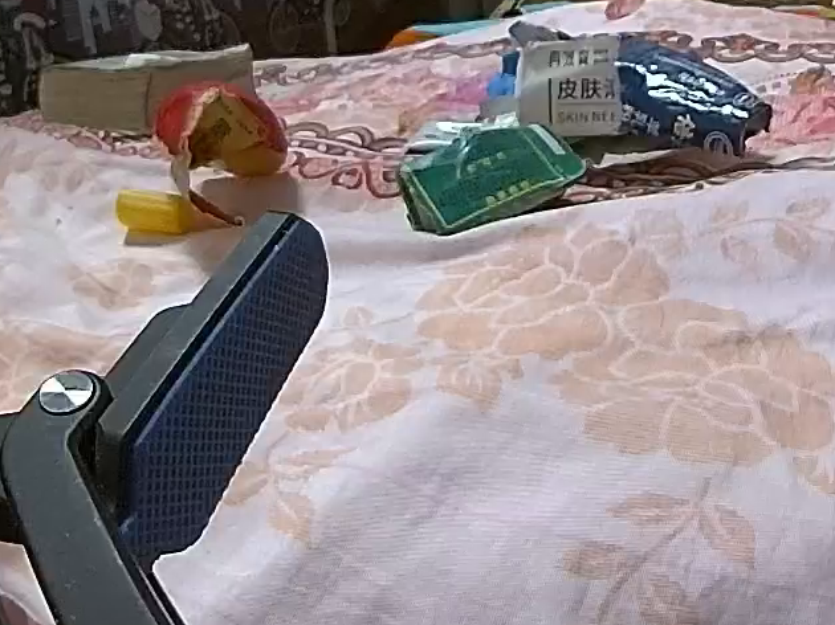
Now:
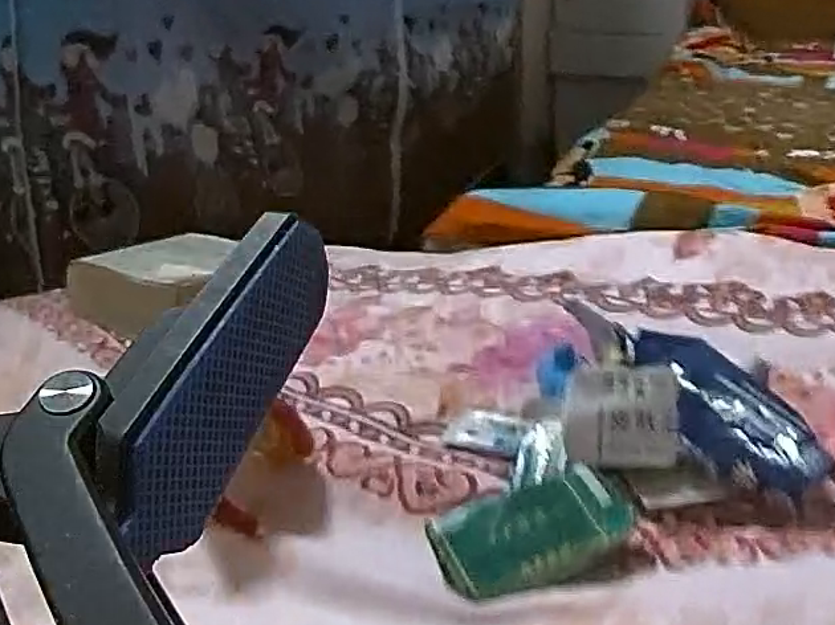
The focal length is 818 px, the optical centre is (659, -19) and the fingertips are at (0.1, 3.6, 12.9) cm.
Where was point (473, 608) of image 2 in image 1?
[443, 239]
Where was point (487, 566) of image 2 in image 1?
[454, 199]
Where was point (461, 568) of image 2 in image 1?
[431, 203]
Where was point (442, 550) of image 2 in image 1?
[412, 190]
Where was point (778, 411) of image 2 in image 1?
[710, 73]
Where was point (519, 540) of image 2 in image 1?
[483, 177]
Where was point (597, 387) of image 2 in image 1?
[544, 61]
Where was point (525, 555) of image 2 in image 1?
[489, 190]
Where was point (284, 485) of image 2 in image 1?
[258, 192]
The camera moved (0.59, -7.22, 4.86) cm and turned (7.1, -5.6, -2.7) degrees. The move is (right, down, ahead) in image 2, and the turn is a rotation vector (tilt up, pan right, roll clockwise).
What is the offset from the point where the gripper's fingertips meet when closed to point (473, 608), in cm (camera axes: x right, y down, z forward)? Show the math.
Match in image 1: (443, 239)
Lens distortion: too large to triangulate
Estimated depth ≈ 17.5 cm
Right of the camera ≈ -5.2 cm
Down from the camera ≈ 17.6 cm
From the fingertips = (right, down, depth) - fingertips = (-5.2, 17.6, 17.5) - (0.1, 3.6, 12.9) = (-5.3, 14.0, 4.6) cm
Between the fingers? no
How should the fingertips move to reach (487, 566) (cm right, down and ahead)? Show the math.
Match in image 1: (454, 199)
Lens distortion: too large to triangulate
Estimated depth ≈ 18.4 cm
Right of the camera ≈ -4.9 cm
Down from the camera ≈ 16.6 cm
From the fingertips = (right, down, depth) - fingertips = (-4.9, 16.6, 18.4) - (0.1, 3.6, 12.9) = (-5.0, 13.0, 5.5) cm
Between the fingers? no
